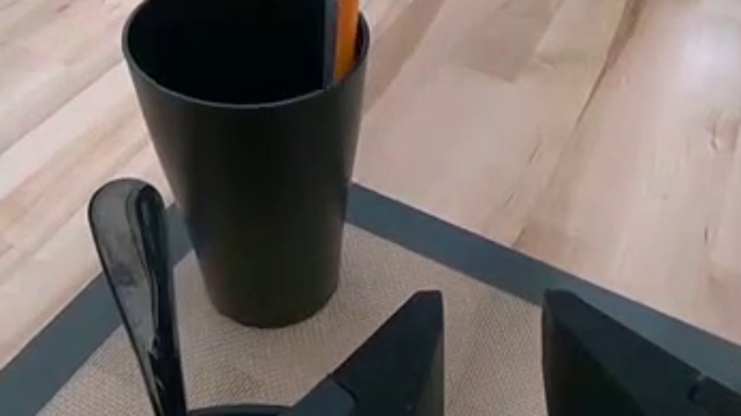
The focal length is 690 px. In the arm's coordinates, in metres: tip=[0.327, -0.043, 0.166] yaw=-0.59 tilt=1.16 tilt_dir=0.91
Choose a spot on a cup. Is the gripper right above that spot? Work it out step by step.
Cup: at (248, 137)
Going straight down, the gripper lands: below the image
Offset right in the image ≈ -0.059 m
Offset up in the image ≈ 0.099 m
Image right, in the arm's axes = (cos(yaw), sin(yaw)) = (cos(-0.59), sin(-0.59)) = (0.831, -0.556)
Image up, in the arm's axes = (-sin(yaw), cos(yaw)) = (0.556, 0.831)
Move = offset right × image right + offset up × image up = -0.059 × (0.831, -0.556) + 0.099 × (0.556, 0.831) = (0.006, 0.115) m
New position = tip + move = (0.327, -0.043) + (0.006, 0.115) = (0.333, 0.072) m
Length of the move = √(0.006² + 0.115²) = 0.115 m
Lined up (within 0.02 m)? 0.115 ≥ 0.02, so no
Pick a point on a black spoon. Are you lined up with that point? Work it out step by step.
Black spoon: at (139, 306)
Going straight down, the gripper lands: below the image
Offset right in the image ≈ -0.080 m
Offset up in the image ≈ 0.049 m
Image right, in the arm's axes = (cos(yaw), sin(yaw)) = (cos(-0.59), sin(-0.59)) = (0.831, -0.556)
Image up, in the arm's axes = (-sin(yaw), cos(yaw)) = (0.556, 0.831)
Move = offset right × image right + offset up × image up = -0.080 × (0.831, -0.556) + 0.049 × (0.556, 0.831) = (-0.039, 0.085) m
New position = tip + move = (0.327, -0.043) + (-0.039, 0.085) = (0.288, 0.042) m
Length of the move = √((-0.039)² + 0.085²) = 0.094 m
Lined up (within 0.02 m)? 0.094 ≥ 0.02, so no
